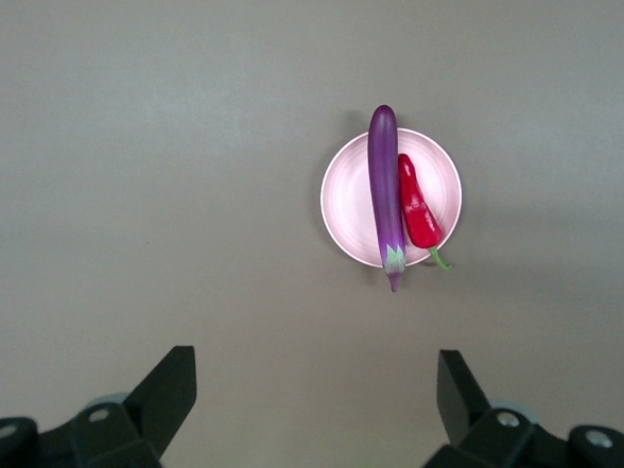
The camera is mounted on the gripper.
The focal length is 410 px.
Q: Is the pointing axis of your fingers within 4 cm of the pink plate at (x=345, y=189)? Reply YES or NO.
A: NO
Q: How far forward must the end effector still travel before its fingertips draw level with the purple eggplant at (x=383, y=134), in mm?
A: I'd say 375 mm.
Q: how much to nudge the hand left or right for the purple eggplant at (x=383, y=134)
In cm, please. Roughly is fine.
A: 6 cm right, roughly.
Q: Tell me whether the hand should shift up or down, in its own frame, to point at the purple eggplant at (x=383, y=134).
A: You'd move up.
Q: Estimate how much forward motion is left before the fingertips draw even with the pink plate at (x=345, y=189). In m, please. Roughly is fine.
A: Around 0.43 m to go.
